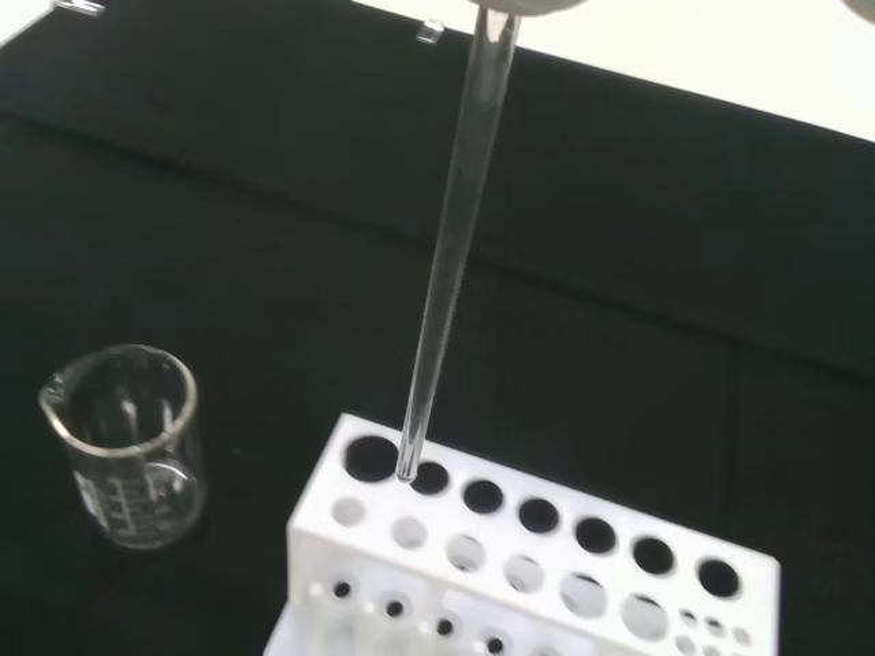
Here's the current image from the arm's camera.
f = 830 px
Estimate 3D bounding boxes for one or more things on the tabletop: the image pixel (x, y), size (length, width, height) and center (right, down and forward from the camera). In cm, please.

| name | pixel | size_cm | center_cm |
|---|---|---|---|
| small clear glass object | [125, 416] | [7.0, 6.6, 9.8] | [-16.3, 6.7, 45.5] |

